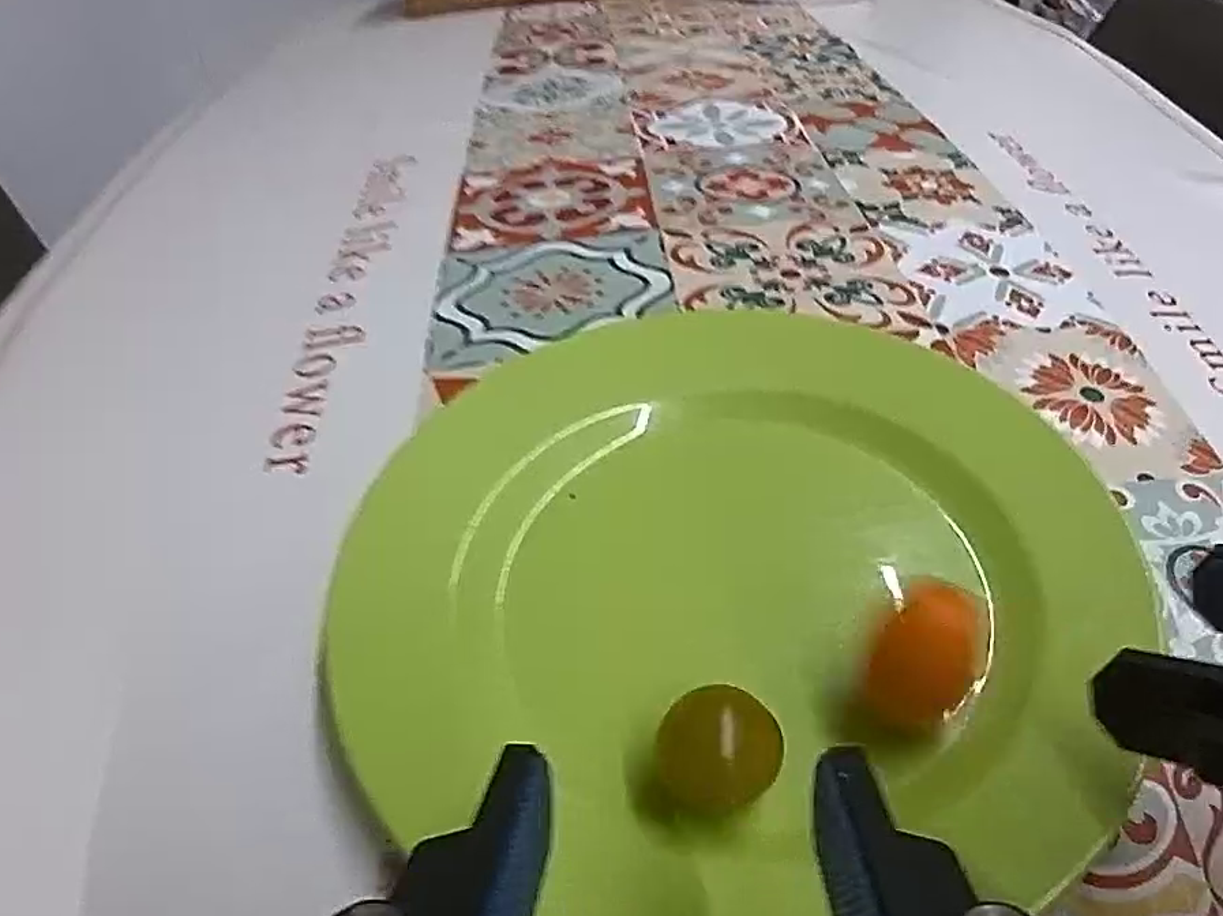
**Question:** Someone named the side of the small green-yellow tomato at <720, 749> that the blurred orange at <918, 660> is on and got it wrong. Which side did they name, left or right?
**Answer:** left

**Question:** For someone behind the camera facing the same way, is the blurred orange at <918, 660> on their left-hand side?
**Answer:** no

